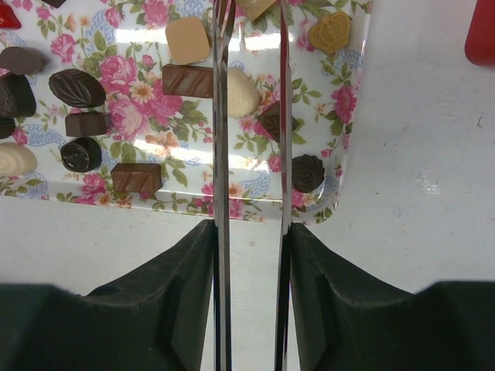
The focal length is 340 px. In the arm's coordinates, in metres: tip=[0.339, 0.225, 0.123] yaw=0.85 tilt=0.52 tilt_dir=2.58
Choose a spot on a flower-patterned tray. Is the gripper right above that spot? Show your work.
Flower-patterned tray: at (101, 38)
Where the gripper would land: (266, 158)
Offset right in the picture ≈ -0.114 m
Offset up in the picture ≈ 0.085 m
Picture right, in the arm's axes = (cos(yaw), sin(yaw)) = (cos(0.85), sin(0.85)) = (0.660, 0.751)
Picture up, in the arm's axes = (-sin(yaw), cos(yaw)) = (-0.751, 0.660)
Move = offset right × picture right + offset up × picture up = -0.114 × (0.660, 0.751) + 0.085 × (-0.751, 0.660) = (-0.139, -0.030) m
New position = tip + move = (0.339, 0.225) + (-0.139, -0.030) = (0.200, 0.195) m
Length of the move = √((-0.139)² + (-0.030)²) = 0.142 m
Lined up (within 0.02 m)? 0.142 ≥ 0.02, so no
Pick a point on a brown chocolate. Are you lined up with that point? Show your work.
Brown chocolate: at (186, 79)
Where the gripper would land: (266, 158)
Offset right in the picture ≈ -0.052 m
Offset up in the picture ≈ 0.058 m
Picture right, in the arm's axes = (cos(yaw), sin(yaw)) = (cos(0.85), sin(0.85)) = (0.660, 0.751)
Picture up, in the arm's axes = (-sin(yaw), cos(yaw)) = (-0.751, 0.660)
Move = offset right × picture right + offset up × picture up = -0.052 × (0.660, 0.751) + 0.058 × (-0.751, 0.660) = (-0.078, -0.001) m
New position = tip + move = (0.339, 0.225) + (-0.078, -0.001) = (0.261, 0.224) m
Length of the move = √((-0.078)² + (-0.001)²) = 0.078 m
Lined up (within 0.02 m)? 0.078 ≥ 0.02, so no
